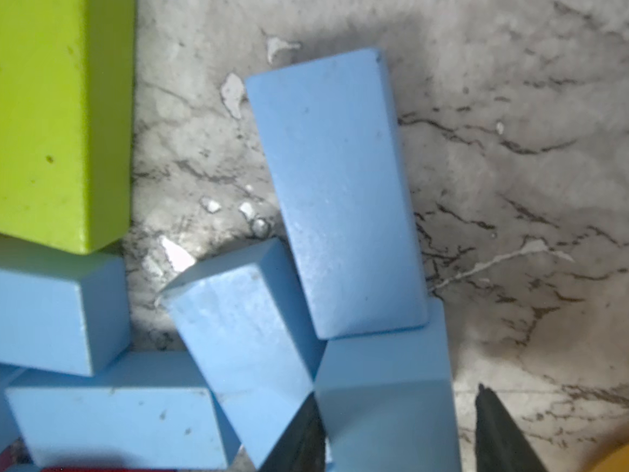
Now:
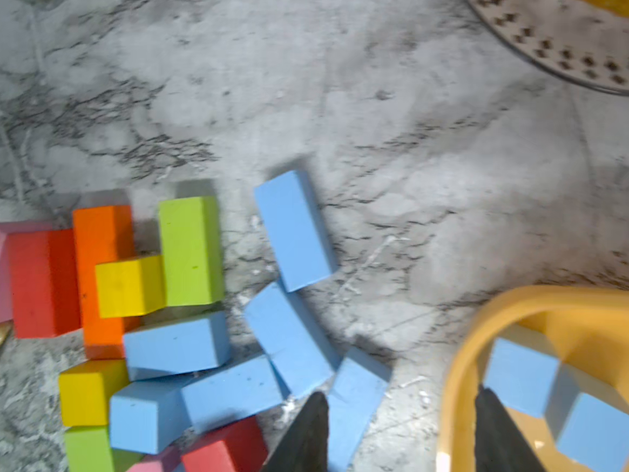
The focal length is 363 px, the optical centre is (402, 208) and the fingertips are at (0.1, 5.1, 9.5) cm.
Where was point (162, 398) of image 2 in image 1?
out of view
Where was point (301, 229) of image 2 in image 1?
[365, 167]
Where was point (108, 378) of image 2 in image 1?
out of view
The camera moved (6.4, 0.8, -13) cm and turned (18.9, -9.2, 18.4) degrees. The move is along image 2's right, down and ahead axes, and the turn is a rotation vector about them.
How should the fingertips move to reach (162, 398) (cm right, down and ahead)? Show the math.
Same point in image 1: out of view, so can't triangulate
Estimated depth ~ 21.1 cm
Right of the camera ~ -14.0 cm
Down from the camera ~ 10.3 cm
Offset = (right, down, depth) - fingertips = (-14.0, 10.3, 21.1) - (0.1, 5.1, 9.5) = (-14.1, 5.2, 11.6) cm
Between the fingers? no
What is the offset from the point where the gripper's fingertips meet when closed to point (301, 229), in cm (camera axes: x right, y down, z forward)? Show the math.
Same point in image 1: (365, 167)
Lens distortion: small
With the camera's turn undone = (365, 167) rotated by (-18.9, 9.2, -18.4) degrees = (431, 291)
Disparity in x = 431 - 301 = 130 px
Pixels from centre = 431 - 402 = 29 px
Depth = (focal length * move right - pixels from centre * move ahead) / disparity = (363 * 6.4 - 29 * (-13)) / 130 = (2323.2 - (-377)) / 130 = 2700.2 / 130 = 20.8 cm
Right of the camera = (x - centre x) * depth / focal length = (301 - 402) * 20.8 / 363 = -5.8 cm
Down from the camera = (y - centre y) * depth / focal length = (229 - 208) * 20.8 / 363 = 1.2 cm
Offset = (right, down, depth) - fingertips = (-5.8, 1.2, 20.8) - (0.1, 5.1, 9.5) = (-5.9, -3.9, 11.3) cm
Between the fingers? no
